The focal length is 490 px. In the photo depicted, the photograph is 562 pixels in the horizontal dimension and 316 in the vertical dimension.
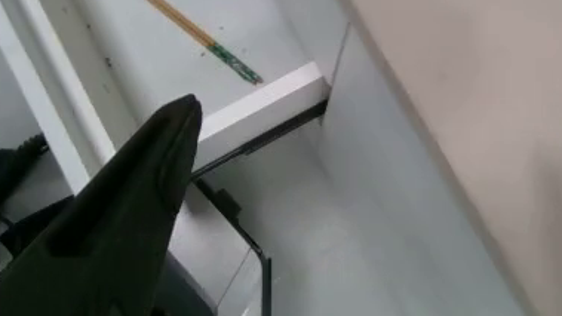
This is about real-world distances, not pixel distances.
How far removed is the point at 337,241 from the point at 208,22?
442 millimetres

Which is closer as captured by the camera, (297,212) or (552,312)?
(552,312)

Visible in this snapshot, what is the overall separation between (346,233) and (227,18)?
0.434 meters

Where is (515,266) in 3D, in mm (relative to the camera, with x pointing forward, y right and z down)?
(146, 74, 34)

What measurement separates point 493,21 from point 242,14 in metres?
0.485

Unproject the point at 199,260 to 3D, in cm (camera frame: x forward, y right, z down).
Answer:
(72.4, -11.2, 14.4)

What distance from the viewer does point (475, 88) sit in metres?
0.153

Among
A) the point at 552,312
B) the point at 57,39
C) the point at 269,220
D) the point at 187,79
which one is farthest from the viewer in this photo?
the point at 269,220

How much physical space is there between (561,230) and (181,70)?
52.2 centimetres

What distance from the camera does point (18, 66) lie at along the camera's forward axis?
1.432 feet

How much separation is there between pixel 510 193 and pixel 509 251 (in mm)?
18

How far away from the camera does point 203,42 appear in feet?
1.987

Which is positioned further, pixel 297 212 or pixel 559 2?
pixel 297 212

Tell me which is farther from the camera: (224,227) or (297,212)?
(297,212)

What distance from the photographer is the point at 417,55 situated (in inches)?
6.08

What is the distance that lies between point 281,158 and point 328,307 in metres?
0.273

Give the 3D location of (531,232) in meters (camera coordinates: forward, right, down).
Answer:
(0.147, 0.080, 0.024)

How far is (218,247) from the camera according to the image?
2.375ft

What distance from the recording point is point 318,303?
2.809 ft

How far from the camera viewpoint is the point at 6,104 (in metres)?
0.993

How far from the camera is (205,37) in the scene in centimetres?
60.6

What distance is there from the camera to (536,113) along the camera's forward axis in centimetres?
15.2

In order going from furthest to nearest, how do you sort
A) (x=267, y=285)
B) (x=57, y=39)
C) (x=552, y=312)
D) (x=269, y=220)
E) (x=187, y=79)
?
(x=269, y=220)
(x=267, y=285)
(x=187, y=79)
(x=57, y=39)
(x=552, y=312)
